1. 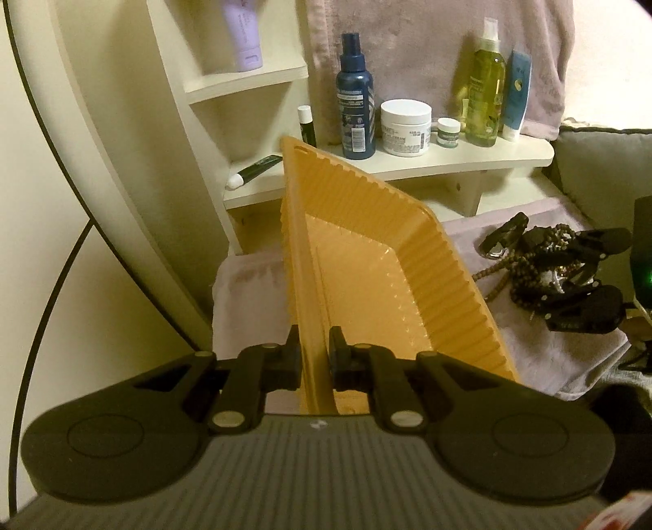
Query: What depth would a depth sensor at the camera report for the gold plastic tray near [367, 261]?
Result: 0.329 meters
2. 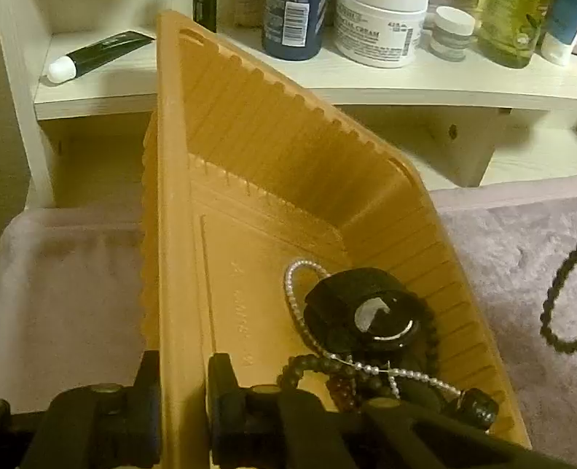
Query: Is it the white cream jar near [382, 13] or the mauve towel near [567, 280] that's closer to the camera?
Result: the white cream jar
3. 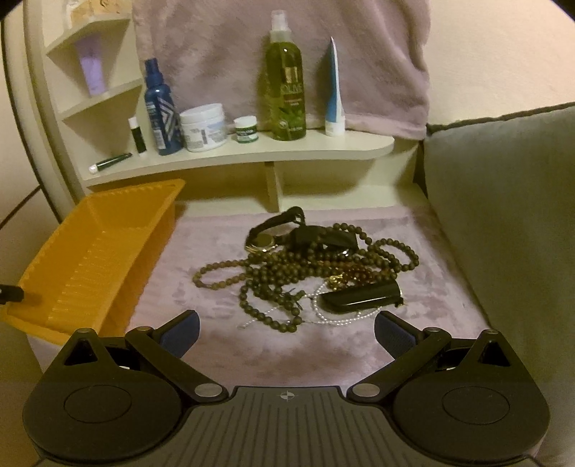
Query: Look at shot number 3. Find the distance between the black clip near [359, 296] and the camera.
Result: 0.247 meters
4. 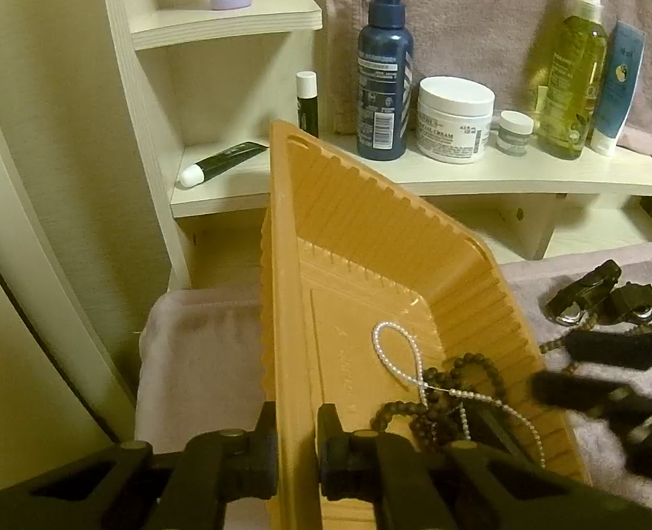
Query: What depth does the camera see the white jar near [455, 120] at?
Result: 0.336 meters
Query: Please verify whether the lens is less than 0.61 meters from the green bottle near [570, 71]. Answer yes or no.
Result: yes
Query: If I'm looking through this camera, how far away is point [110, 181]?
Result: 0.396 meters
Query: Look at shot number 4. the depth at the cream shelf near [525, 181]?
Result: 0.350 meters
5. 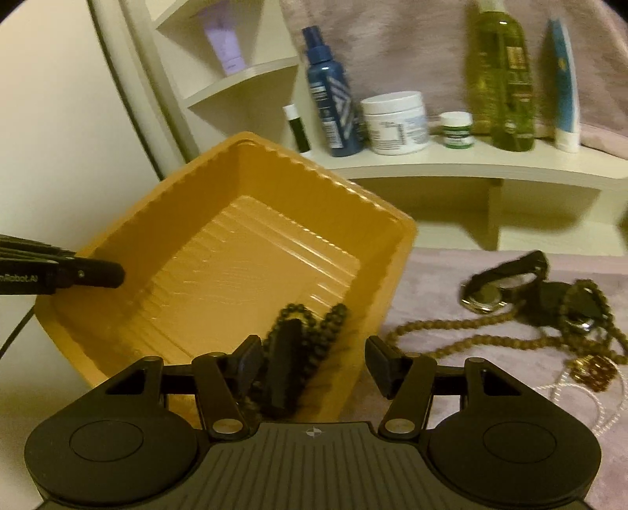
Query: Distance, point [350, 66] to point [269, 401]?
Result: 0.332 meters
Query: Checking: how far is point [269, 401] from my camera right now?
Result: 0.174 meters
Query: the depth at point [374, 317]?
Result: 0.204 meters
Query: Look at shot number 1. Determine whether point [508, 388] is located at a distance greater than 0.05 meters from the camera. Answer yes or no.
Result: yes
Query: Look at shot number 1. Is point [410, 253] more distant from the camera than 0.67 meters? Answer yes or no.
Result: no
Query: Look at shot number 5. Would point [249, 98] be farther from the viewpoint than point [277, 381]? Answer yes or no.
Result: yes
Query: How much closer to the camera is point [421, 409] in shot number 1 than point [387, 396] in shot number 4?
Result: 0.205 meters
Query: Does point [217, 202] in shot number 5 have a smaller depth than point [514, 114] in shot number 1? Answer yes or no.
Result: yes
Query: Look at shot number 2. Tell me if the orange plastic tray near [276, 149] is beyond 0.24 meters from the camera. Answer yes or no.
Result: yes
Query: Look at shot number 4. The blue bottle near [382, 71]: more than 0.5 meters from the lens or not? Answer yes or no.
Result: no
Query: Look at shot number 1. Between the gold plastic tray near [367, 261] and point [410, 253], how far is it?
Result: 0.062 meters
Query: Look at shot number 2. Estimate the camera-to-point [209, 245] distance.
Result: 0.280 meters
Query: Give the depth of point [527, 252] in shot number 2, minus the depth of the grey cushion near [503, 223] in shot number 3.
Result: 0.207 meters
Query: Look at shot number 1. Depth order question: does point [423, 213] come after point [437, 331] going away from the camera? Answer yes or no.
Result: yes
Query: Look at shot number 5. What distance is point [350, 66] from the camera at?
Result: 0.266 meters
